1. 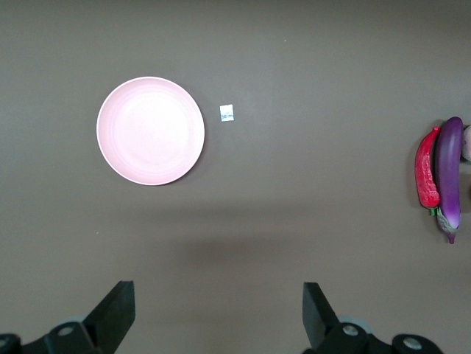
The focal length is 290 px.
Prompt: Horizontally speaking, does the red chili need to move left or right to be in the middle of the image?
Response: Left.

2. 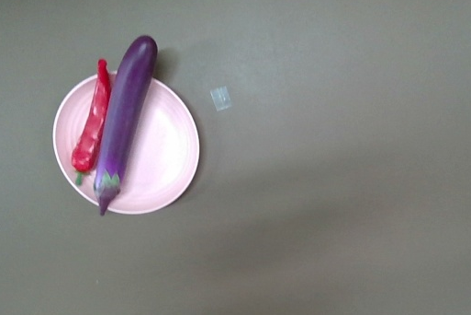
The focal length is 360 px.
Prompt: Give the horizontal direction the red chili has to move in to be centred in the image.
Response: Right.

